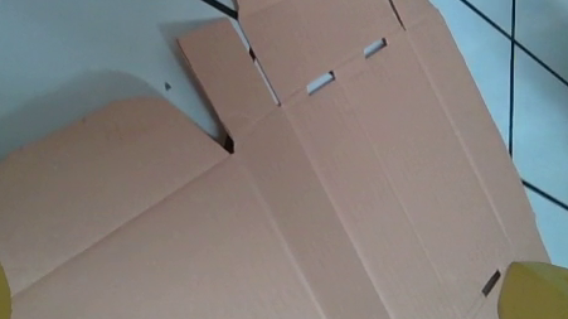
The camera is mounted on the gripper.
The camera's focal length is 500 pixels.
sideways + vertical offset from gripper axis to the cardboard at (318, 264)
The gripper should go 2.9 centimeters right and 8.4 centimeters down.
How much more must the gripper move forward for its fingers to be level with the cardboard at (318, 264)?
Roughly 9.2 centimeters.
